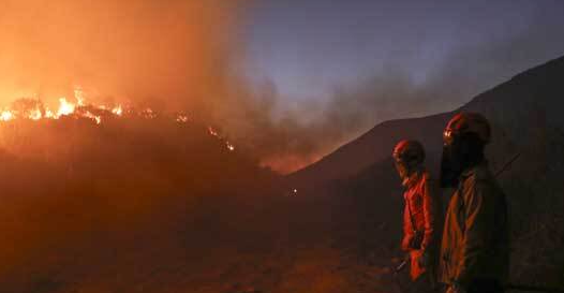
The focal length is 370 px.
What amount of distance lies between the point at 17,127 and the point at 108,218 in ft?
31.3

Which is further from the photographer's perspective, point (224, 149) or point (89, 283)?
point (224, 149)

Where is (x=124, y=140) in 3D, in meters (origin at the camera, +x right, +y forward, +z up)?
(-10.63, 25.42, 0.46)

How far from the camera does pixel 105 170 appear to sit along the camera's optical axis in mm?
21435

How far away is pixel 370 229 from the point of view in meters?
14.7

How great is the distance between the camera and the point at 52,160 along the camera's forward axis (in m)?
19.9

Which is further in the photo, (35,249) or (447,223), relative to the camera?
(35,249)

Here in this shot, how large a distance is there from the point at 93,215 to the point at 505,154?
672 inches

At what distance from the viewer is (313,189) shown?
105 ft

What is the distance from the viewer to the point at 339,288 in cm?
765

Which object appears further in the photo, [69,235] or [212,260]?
[69,235]

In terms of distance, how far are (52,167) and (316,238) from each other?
46.6 feet

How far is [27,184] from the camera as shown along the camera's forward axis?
17.3 m

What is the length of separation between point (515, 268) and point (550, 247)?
2.11ft

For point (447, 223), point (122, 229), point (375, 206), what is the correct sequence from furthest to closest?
point (375, 206) > point (122, 229) > point (447, 223)

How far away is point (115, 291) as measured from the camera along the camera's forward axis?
9.23 m

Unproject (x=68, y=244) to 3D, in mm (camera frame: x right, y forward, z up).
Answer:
(-7600, 13583, -3460)

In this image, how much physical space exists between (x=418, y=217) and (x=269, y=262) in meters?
7.23

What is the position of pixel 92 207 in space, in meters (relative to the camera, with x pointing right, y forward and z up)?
(-8.72, 17.50, -2.80)

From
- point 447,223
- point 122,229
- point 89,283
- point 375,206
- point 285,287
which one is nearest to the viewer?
point 447,223

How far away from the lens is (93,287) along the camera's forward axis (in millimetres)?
9859

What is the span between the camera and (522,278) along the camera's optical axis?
5.19 metres

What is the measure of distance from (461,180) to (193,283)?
7881 mm
